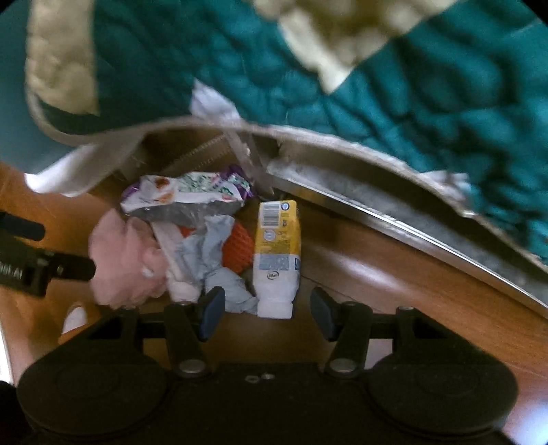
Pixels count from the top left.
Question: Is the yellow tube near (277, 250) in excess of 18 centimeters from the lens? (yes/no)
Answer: yes

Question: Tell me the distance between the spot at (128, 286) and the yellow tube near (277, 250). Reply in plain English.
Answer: Straight line: 17.8 centimeters.

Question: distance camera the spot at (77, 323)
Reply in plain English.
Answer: 29.3 centimeters.

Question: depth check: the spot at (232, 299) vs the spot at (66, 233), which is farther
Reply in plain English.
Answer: Probably the spot at (66, 233).

